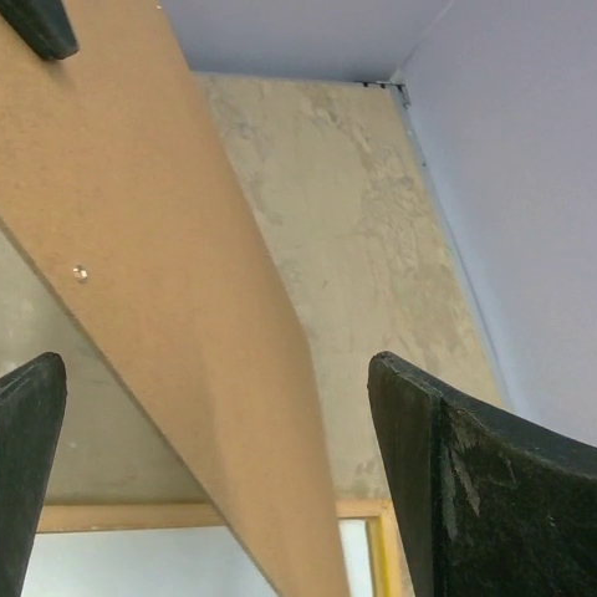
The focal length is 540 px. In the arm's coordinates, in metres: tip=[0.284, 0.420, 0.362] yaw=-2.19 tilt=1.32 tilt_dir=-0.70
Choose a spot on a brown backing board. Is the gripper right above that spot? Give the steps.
Brown backing board: pixel (78, 139)
Where the gripper would land: (187, 390)
Gap right in the picture: about -0.044 m
Gap up in the picture: about 0.065 m
Picture right, in the arm's axes = (cos(yaw), sin(yaw)) = (cos(-2.19), sin(-2.19)) = (-0.580, -0.814)
Picture up, in the arm's axes = (-sin(yaw), cos(yaw)) = (0.814, -0.580)
Move = gap right * picture right + gap up * picture up = -0.044 * (-0.580, -0.814) + 0.065 * (0.814, -0.580) = (0.078, -0.002) m
New position = tip + move = (0.284, 0.420) + (0.078, -0.002) = (0.362, 0.418) m
Length of the move = sqrt(0.078^2 + (-0.002)^2) = 0.078 m
Lined up (within 0.02 m)? 0.078 >= 0.02, so no
